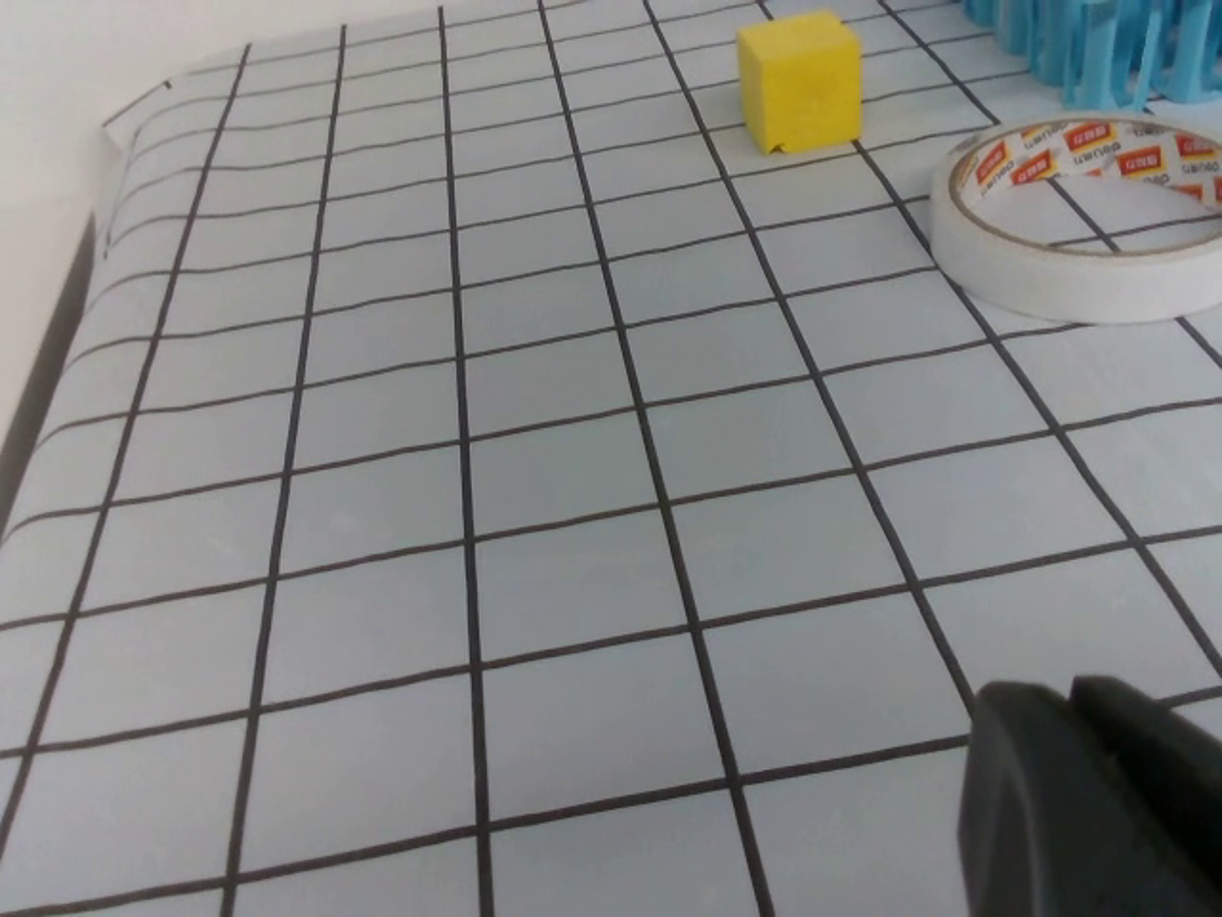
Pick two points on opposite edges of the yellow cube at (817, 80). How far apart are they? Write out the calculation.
True span: about 4.5 cm
Edge pixels: (741, 87), (861, 77)
Span in pixels = sqrt((861 - 741)^2 + (87 - 77)^2) = 120 px
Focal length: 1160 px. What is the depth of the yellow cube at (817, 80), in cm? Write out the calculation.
Distance from the camera = focal length * true span / span in pixels = 1160 * 4.5 / 120 = 43.5 cm
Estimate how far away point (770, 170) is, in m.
0.428
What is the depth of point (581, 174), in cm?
44.8
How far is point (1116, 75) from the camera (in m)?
0.415
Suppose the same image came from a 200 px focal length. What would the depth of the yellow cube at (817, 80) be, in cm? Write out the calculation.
Distance from the camera = focal length * true span / span in pixels = 200 * 4.5 / 120 = 7.5 cm
